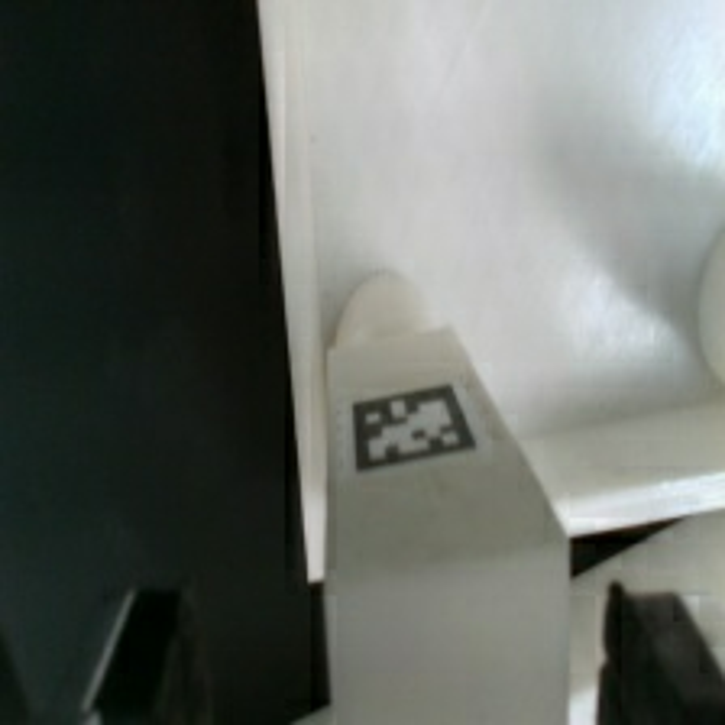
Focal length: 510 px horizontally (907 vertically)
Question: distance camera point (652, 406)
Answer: 16.3cm

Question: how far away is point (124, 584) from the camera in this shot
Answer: 17.4cm

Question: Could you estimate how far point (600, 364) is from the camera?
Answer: 16.1cm

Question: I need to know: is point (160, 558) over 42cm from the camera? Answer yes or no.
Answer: no

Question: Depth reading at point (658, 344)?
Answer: 16.0cm

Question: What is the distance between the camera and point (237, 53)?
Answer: 14.4cm

